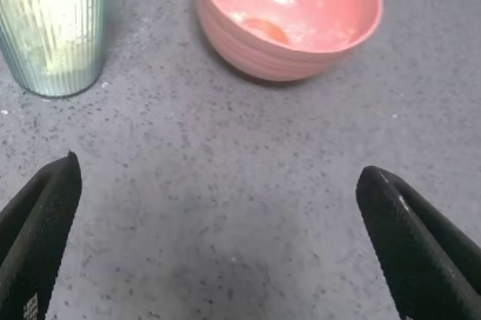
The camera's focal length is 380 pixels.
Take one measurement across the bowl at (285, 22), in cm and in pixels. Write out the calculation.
Physical size ~ 12.8 cm
Opposite edges: (202, 28), (375, 28)
Apparent size = 375 - 202 = 173 px
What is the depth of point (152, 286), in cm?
24.9
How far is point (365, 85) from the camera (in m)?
0.36
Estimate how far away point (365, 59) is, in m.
0.37
